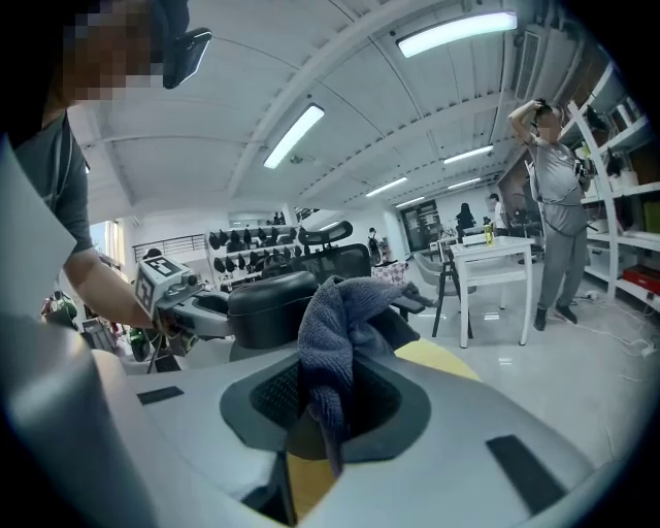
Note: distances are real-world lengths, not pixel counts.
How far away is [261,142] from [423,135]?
3029 mm

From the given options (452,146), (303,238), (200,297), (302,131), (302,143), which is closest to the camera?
(200,297)

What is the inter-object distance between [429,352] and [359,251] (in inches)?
33.43

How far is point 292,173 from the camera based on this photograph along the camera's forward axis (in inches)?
117.70

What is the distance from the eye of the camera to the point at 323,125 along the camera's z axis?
1.86m

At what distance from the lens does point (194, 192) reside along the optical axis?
2.36 metres

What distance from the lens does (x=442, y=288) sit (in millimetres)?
1154

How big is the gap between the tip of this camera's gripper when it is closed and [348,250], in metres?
1.00

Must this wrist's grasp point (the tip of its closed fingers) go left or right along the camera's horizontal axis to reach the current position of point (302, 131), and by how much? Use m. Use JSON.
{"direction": "left", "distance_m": 0.326}

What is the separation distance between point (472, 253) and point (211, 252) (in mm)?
3186

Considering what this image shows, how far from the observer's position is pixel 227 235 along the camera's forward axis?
7.648ft

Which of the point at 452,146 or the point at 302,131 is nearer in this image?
the point at 302,131

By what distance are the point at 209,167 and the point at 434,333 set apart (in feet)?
12.69

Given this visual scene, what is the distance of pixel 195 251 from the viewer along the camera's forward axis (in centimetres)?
637.0

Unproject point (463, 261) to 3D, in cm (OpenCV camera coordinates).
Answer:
(95.8, -5.4, 91.9)

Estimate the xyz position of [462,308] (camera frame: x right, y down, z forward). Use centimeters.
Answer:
(101.8, 30.7, 96.7)

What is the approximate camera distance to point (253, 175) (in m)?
2.60

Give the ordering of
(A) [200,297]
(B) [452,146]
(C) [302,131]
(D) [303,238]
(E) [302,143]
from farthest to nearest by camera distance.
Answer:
(B) [452,146], (E) [302,143], (C) [302,131], (D) [303,238], (A) [200,297]

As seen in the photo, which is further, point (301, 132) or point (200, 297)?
point (301, 132)

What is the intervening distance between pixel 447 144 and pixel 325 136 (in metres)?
2.95

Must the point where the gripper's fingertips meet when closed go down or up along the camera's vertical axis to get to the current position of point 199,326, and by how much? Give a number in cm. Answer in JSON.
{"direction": "down", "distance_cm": 2.7}

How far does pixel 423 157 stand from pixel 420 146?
0.56 m

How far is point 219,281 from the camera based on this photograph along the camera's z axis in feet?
7.13

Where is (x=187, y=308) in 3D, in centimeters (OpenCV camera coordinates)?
(-20.5, 5.7, 17.4)

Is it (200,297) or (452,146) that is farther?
(452,146)

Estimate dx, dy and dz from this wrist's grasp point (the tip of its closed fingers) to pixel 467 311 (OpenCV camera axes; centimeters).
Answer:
(105.3, 27.5, 83.0)

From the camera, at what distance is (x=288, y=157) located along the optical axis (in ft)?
7.94
